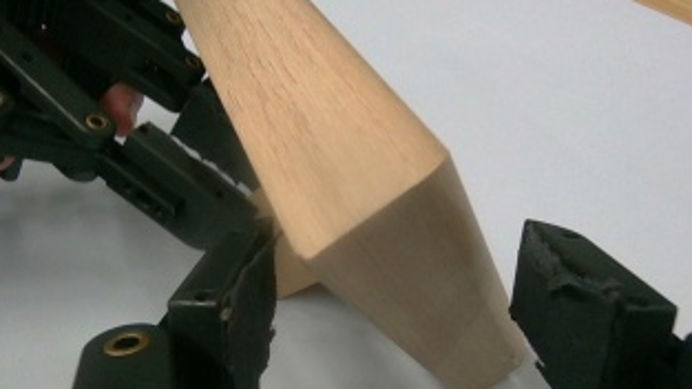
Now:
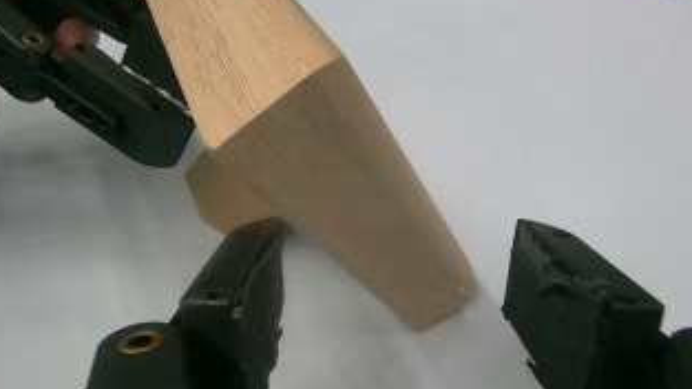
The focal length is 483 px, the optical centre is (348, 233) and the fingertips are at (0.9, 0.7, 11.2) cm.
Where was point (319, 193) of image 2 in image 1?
[402, 290]
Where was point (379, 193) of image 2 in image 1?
[460, 284]
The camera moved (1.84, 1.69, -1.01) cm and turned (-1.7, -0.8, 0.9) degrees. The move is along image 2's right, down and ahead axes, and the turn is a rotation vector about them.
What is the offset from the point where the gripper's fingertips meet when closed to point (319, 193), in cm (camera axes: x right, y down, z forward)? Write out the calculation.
In image 1: (402, 290)
Lens distortion: small
With the camera's turn undone = (402, 290) rotated by (1.7, 0.8, -0.9) degrees = (409, 275)
Disparity in x = 409 - 319 = 90 px
Pixels from centre = 409 - 348 = 61 px
Depth = (focal length * move right - pixels from centre * move ahead) / disparity = (483 * 1.84 - 61 * (-1.01)) / 90 = (888.72 - (-61.61)) / 90 = 950.33 / 90 = 10.6 cm
Right of the camera = (x - centre x) * depth / focal length = (319 - 348) * 10.6 / 483 = -0.6 cm
Down from the camera = (y - centre y) * depth / focal length = (193 - 233) * 10.6 / 483 = -0.9 cm
From the fingertips = (right, down, depth) - fingertips = (-0.6, -0.9, 10.6) - (0.9, 0.7, 11.2) = (-1.5, -1.6, -0.6) cm
Would closing now pinch that exact spot? maybe
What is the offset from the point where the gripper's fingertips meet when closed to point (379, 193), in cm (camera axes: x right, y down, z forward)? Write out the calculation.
In image 1: (460, 284)
Lens distortion: small
With the camera's turn undone = (460, 284) rotated by (1.7, 0.8, -0.9) degrees = (468, 268)
Disparity in x = 468 - 379 = 89 px
Pixels from centre = 468 - 348 = 120 px
Depth = (focal length * move right - pixels from centre * move ahead) / disparity = (483 * 1.84 - 120 * (-1.01)) / 89 = (888.72 - (-121.2)) / 89 = 1009.92 / 89 = 11.3 cm
Right of the camera = (x - centre x) * depth / focal length = (379 - 348) * 11.3 / 483 = 0.7 cm
Down from the camera = (y - centre y) * depth / focal length = (193 - 233) * 11.3 / 483 = -0.9 cm
From the fingertips = (right, down, depth) - fingertips = (0.7, -0.9, 11.3) - (0.9, 0.7, 11.2) = (-0.2, -1.6, 0.1) cm
Would closing now pinch that exact spot? maybe
